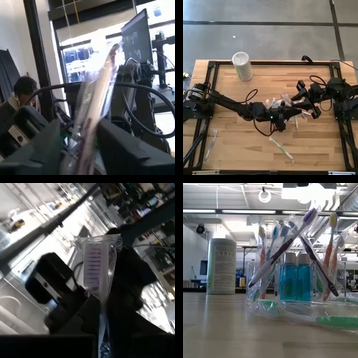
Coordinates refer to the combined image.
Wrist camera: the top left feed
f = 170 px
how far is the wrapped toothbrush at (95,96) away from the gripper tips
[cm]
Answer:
2.2 cm
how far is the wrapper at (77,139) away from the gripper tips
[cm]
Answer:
1.4 cm
